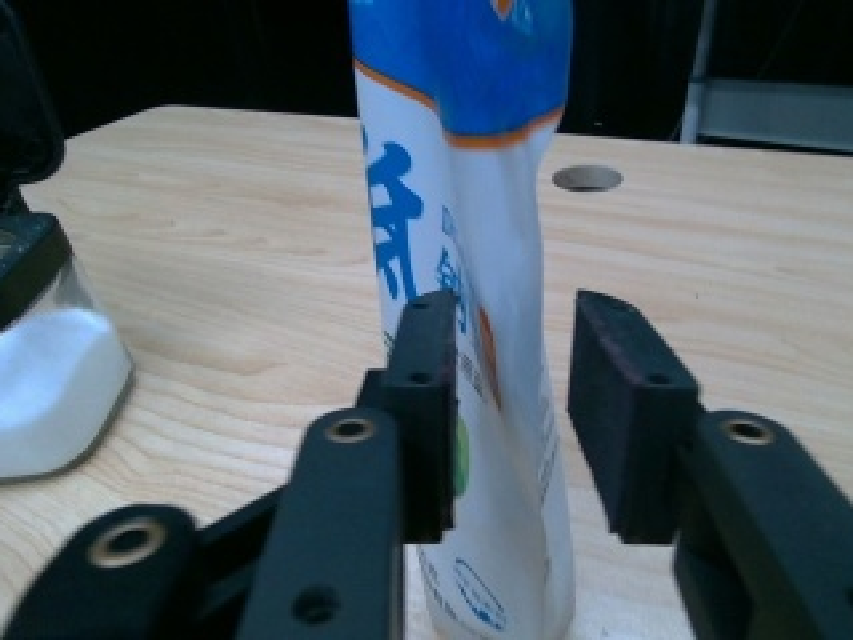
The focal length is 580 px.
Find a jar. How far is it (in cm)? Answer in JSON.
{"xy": [14, 353], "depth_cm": 21.8}
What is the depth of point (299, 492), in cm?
6.0
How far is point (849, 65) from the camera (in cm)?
129.7
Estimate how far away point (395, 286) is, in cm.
11.6
